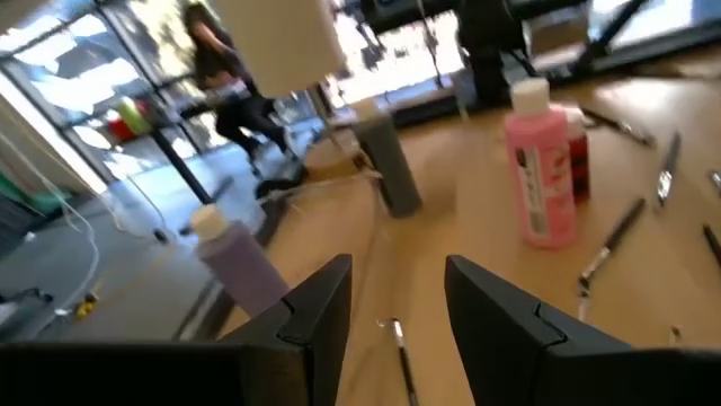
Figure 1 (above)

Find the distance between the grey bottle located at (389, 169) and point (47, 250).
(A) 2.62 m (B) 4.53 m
B
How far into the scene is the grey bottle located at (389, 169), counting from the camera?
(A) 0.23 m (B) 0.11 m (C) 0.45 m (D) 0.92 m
C
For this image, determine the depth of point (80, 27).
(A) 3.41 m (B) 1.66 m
A
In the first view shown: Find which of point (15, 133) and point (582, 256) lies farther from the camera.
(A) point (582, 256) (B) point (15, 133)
B
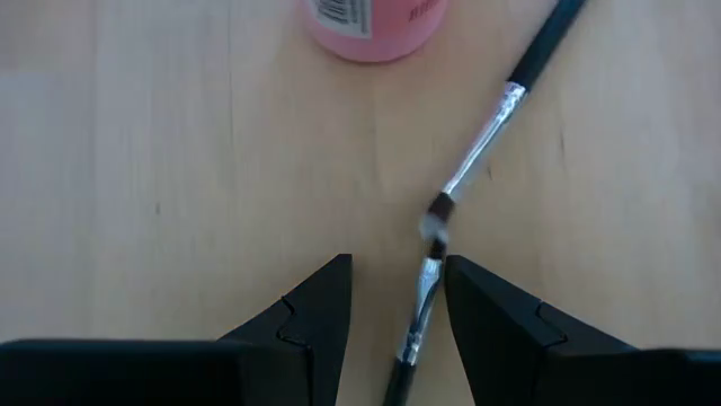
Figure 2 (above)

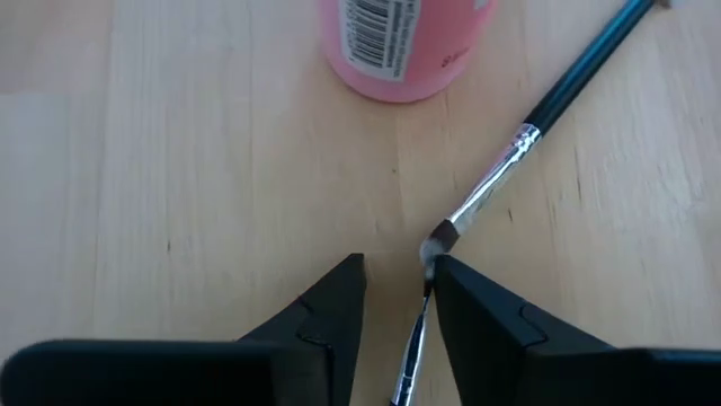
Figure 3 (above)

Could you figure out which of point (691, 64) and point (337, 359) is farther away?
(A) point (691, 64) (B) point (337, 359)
A
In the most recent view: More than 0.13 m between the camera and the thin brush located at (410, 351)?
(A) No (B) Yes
A
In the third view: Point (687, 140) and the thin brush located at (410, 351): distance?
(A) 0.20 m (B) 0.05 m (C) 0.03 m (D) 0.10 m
D
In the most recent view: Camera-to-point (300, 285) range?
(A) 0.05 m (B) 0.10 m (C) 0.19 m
B
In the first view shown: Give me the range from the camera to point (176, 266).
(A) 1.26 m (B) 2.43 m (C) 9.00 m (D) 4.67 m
B
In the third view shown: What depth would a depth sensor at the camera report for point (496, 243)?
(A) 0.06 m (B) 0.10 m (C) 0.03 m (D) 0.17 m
B
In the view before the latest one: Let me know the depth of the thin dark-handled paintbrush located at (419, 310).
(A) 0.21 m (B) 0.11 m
B
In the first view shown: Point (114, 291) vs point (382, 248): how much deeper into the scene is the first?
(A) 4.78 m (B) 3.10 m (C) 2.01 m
C
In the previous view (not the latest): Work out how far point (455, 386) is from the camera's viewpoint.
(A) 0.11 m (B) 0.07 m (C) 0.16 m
A
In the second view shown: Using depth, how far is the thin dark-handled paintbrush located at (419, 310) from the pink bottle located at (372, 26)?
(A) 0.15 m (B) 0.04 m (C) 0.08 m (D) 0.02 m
C
